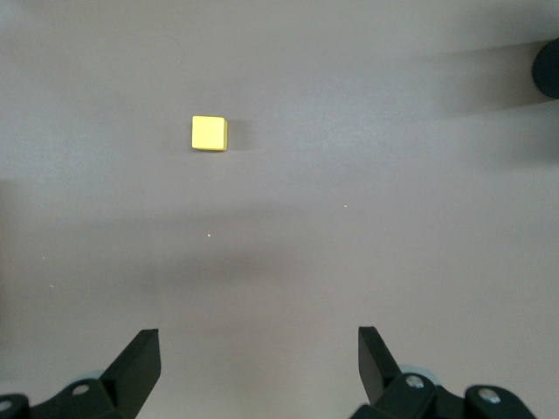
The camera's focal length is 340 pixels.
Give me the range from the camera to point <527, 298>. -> 23.7 inches
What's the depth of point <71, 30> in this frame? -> 22.1 inches
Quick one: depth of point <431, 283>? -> 23.8 inches
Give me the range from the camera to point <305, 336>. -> 24.6 inches
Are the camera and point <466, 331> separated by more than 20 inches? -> yes
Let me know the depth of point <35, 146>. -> 23.2 inches
